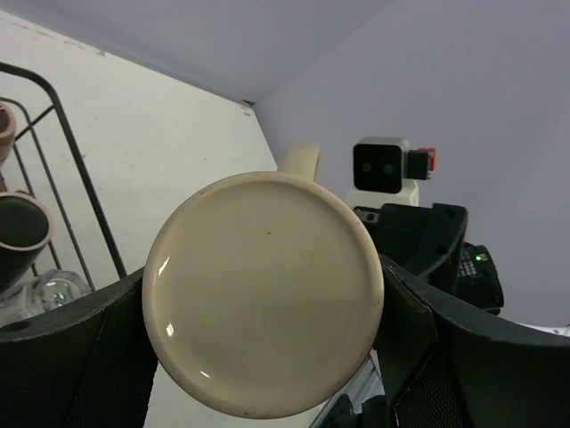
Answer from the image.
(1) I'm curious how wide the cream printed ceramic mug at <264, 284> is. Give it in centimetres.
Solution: 7.1
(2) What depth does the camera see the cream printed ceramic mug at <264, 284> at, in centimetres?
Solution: 10.4
